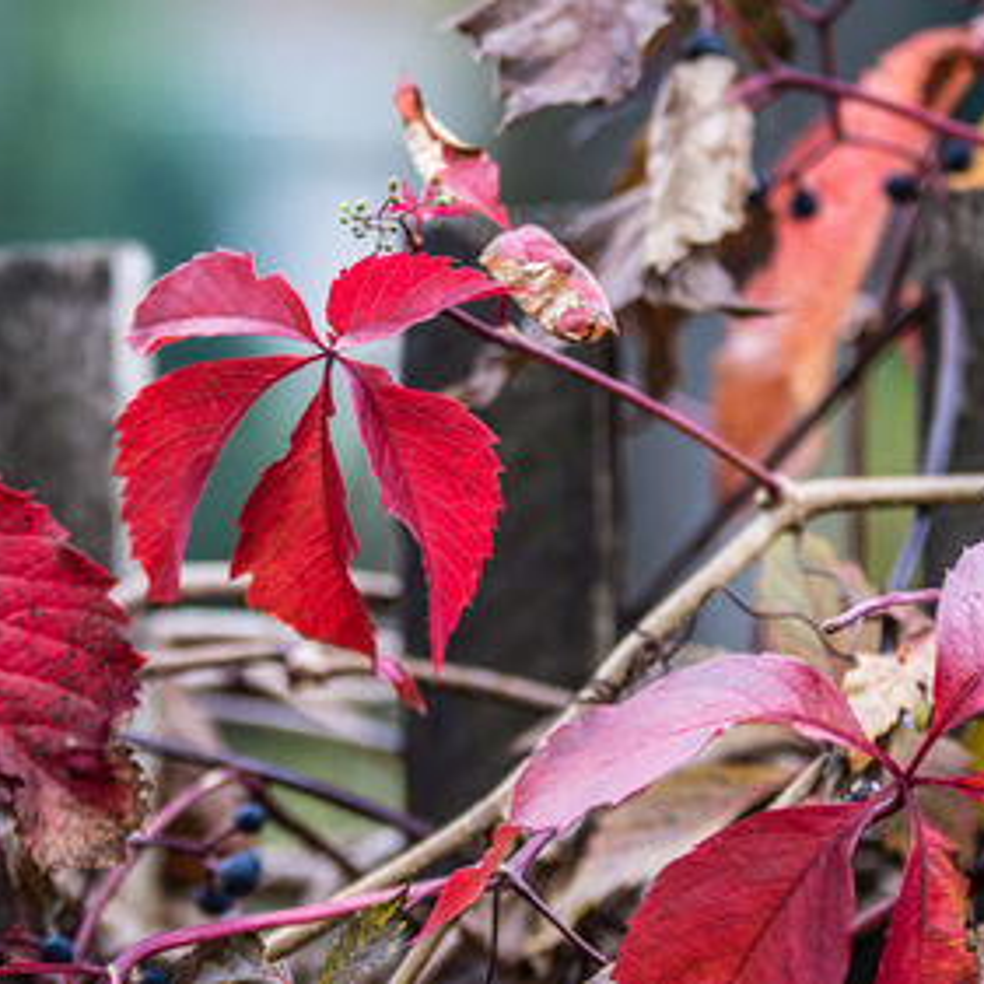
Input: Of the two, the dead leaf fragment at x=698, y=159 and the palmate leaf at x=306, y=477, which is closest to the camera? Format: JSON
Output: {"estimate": "palmate leaf"}
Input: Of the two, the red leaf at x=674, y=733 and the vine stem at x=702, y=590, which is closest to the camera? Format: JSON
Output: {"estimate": "red leaf"}
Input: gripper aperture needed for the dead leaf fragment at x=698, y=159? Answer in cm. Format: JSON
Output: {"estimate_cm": 3}
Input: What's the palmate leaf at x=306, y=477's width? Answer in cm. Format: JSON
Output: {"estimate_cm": 11}
